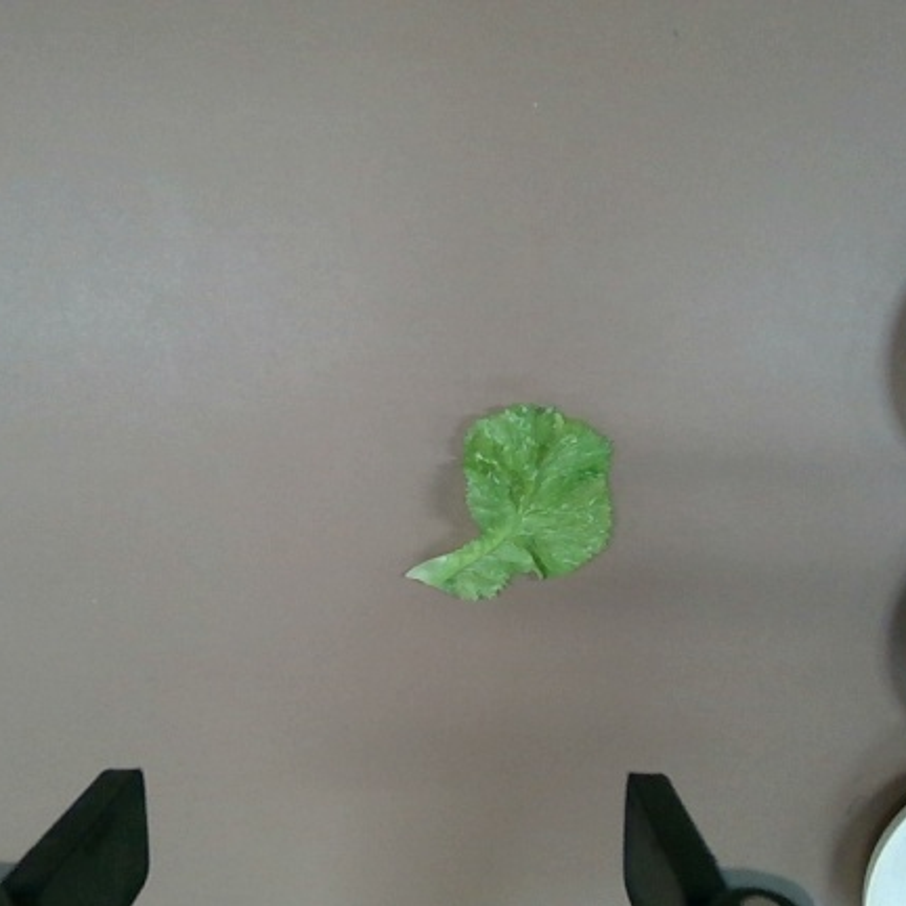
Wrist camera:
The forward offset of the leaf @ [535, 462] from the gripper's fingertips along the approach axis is 0.43 m.
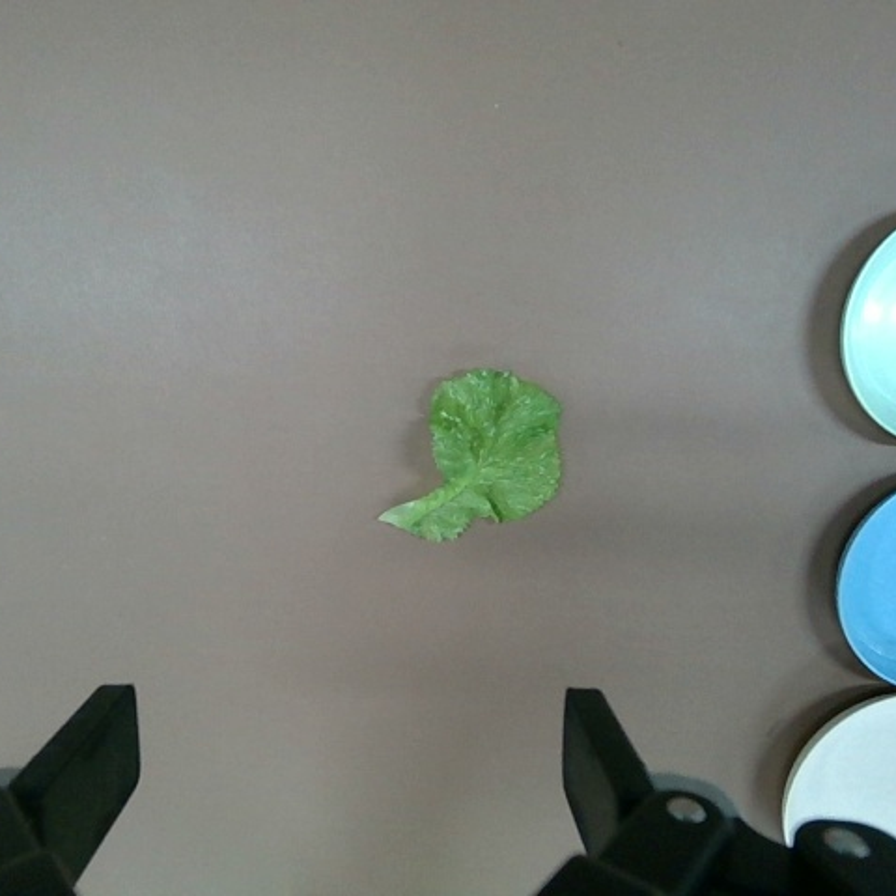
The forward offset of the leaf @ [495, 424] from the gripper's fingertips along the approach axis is 0.44 m.
